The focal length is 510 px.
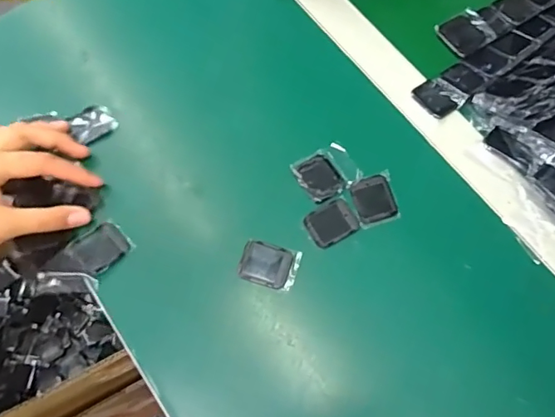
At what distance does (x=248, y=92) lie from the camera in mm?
961

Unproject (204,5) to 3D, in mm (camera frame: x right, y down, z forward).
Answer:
(-123, -352, 907)

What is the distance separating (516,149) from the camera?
1.367 ft

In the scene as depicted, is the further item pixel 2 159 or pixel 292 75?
pixel 292 75

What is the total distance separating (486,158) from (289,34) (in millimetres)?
547

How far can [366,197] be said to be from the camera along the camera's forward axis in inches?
16.75

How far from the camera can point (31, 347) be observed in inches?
30.25

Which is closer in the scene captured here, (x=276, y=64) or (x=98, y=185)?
(x=98, y=185)

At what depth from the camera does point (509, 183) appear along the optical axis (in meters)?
0.41

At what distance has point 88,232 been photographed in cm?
42.7

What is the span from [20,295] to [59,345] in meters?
0.11

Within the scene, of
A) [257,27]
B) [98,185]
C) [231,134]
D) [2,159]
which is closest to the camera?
[2,159]

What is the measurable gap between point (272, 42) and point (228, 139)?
8.23 inches

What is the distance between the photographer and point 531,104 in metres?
0.40

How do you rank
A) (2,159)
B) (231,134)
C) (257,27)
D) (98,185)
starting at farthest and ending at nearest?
(231,134) > (257,27) > (98,185) > (2,159)

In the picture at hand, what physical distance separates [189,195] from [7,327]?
16.27 inches

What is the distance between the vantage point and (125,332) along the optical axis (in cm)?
103.7

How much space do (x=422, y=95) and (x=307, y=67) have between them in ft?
1.61

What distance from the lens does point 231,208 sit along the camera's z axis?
1047 mm

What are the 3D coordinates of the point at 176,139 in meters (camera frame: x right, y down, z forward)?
(-0.202, -0.139, 1.062)

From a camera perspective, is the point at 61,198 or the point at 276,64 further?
the point at 276,64

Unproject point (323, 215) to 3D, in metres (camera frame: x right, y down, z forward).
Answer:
(0.039, 0.006, 0.424)

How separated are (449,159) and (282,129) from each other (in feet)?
1.92
